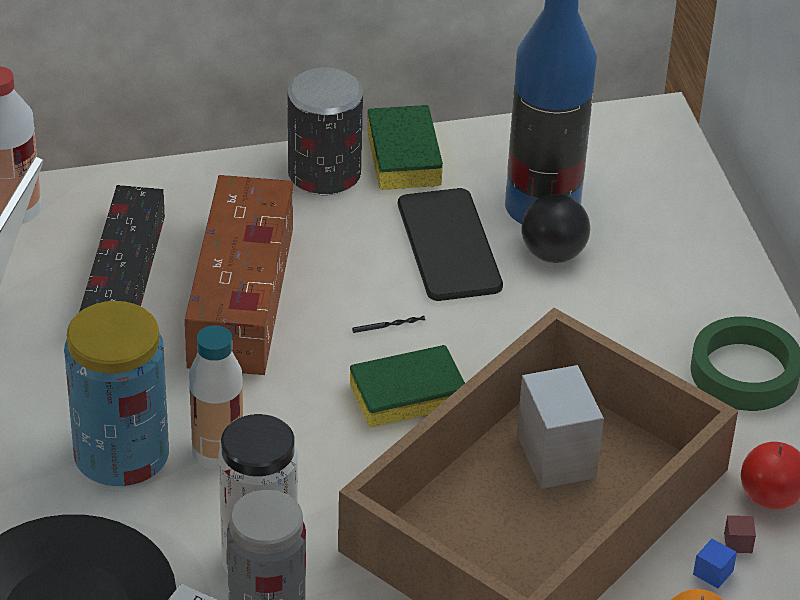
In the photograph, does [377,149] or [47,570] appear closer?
[47,570]

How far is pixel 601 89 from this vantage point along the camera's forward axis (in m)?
2.576

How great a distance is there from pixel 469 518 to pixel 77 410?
13.78 inches

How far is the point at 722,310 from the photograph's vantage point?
2.256m

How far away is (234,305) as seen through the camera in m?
2.149

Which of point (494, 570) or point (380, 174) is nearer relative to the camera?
point (494, 570)

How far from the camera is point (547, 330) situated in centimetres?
212.7

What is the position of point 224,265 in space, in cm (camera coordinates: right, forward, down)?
(-16.3, 218.8, -3.2)

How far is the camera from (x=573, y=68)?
220.8 cm

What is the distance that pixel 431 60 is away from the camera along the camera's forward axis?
249.3cm

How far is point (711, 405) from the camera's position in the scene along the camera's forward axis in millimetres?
2055

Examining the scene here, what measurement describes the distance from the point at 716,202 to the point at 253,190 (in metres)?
0.471

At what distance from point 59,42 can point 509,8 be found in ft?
1.542

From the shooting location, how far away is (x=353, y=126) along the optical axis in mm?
2315

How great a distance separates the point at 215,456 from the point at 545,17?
51.4cm

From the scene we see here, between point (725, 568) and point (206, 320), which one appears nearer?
point (725, 568)

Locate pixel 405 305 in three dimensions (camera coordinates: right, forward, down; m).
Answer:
(0.005, 2.248, 0.005)
